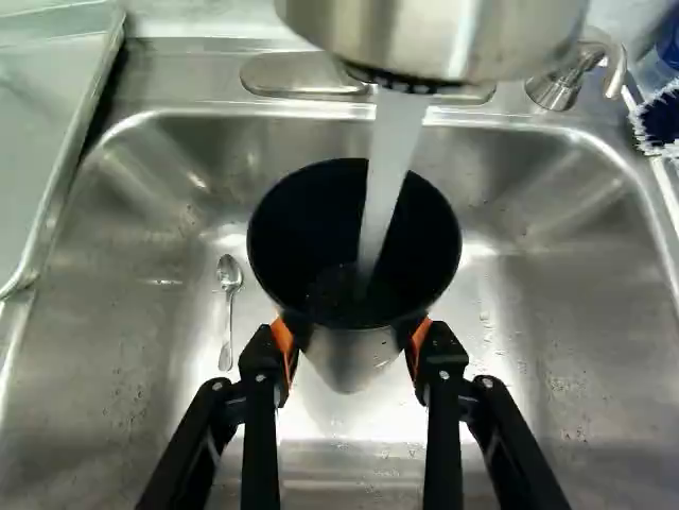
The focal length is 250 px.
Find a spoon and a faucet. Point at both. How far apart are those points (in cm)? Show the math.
Spoon: pixel (229, 275), depth ≈ 39.2 cm
Faucet: pixel (555, 89), depth ≈ 24.9 cm
Difference across the image ≈ 43.8 cm
Depth difference = 39.2 - 24.9 = 14.3 cm
Straight-line distance = √(difference across the image² + depth difference²) = √(43.8² + 14.3²) = 46.1 cm
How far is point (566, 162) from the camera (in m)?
0.27
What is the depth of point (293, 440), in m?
0.34
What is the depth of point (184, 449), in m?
0.09
